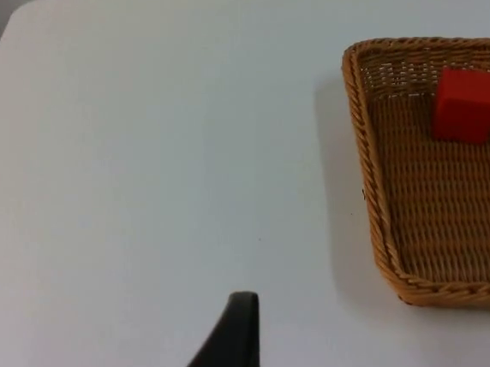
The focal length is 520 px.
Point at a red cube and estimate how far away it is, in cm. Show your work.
Pixel: (468, 92)
Edges: (463, 141), (472, 70)
Apparent span = √((472 − 463)² + (141 − 70)²) = 72 px
True span ≈ 6.7 cm
Distance from the camera = focal length × true span ÷ apparent span = 520 × 6.7 ÷ 72 = 48.4 cm
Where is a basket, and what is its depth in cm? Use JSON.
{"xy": [449, 203], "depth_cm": 46.5}
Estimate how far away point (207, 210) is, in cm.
48.8
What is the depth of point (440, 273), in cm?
42.3
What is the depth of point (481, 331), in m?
0.406
